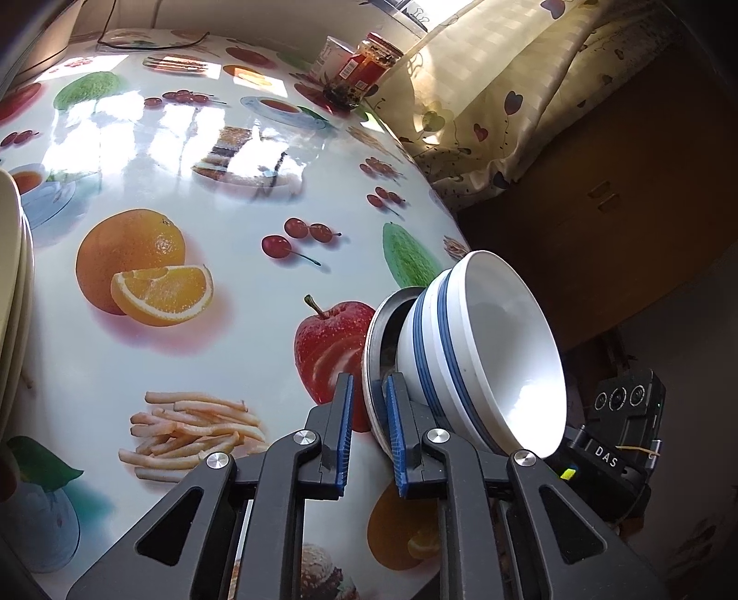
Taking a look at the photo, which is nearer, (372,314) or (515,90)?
(372,314)

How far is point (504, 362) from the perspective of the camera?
0.158 metres

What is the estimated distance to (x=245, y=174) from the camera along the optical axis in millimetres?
180

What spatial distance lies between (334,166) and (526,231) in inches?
34.36

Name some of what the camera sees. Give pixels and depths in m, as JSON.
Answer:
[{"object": "fruit-print tablecloth", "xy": [193, 194], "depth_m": 0.144}, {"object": "shallow plate", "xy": [375, 350], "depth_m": 0.135}]

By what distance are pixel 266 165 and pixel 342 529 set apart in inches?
10.01

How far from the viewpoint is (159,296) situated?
110mm

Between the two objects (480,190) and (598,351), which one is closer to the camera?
(480,190)

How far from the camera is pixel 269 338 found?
0.465 feet

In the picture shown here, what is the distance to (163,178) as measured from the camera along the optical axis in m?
0.133

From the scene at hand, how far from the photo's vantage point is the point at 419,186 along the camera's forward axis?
1.213 feet

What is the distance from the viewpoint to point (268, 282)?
0.156 metres

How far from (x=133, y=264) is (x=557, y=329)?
42.89 inches

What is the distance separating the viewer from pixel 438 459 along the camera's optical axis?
0.071 m

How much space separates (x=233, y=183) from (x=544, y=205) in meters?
1.014

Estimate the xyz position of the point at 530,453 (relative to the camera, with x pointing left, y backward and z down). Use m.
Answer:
(-0.048, -0.065, 0.042)

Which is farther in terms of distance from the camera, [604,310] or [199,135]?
[604,310]

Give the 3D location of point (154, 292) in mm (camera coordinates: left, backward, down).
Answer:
(103, -109, -8)
